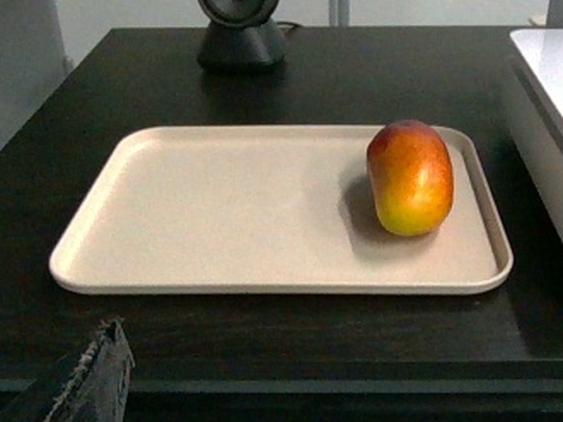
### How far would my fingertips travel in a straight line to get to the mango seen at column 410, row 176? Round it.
15 inches

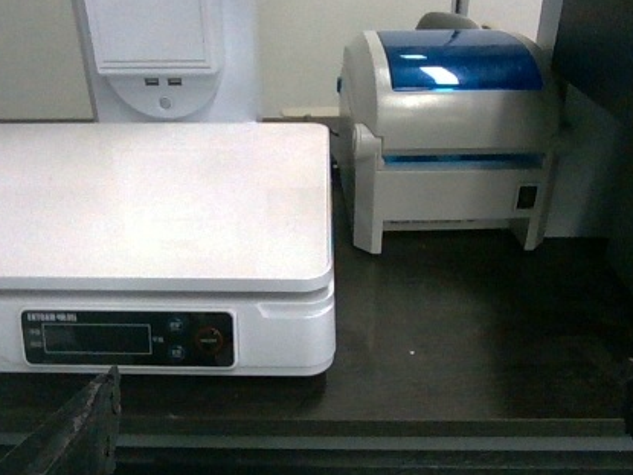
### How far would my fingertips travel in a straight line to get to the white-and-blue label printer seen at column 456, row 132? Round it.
17 inches

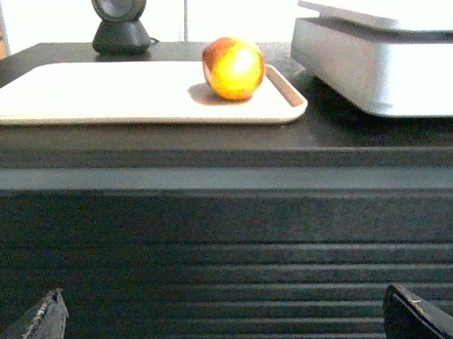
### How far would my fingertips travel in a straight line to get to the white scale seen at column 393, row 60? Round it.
11 inches

